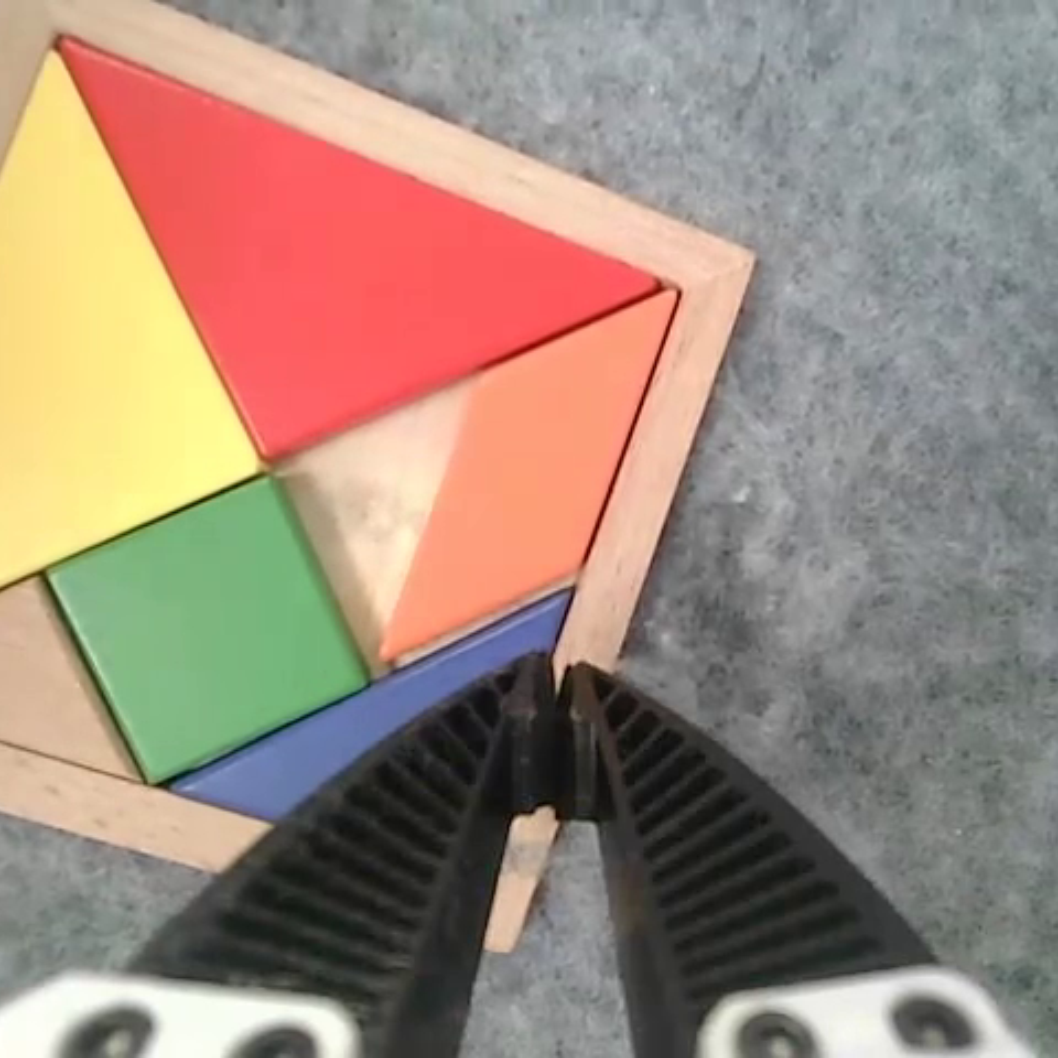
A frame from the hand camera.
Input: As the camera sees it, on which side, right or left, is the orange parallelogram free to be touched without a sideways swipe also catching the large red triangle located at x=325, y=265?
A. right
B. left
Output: A
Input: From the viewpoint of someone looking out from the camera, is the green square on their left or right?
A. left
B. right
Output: A
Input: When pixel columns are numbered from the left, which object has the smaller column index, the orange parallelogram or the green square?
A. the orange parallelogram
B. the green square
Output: B
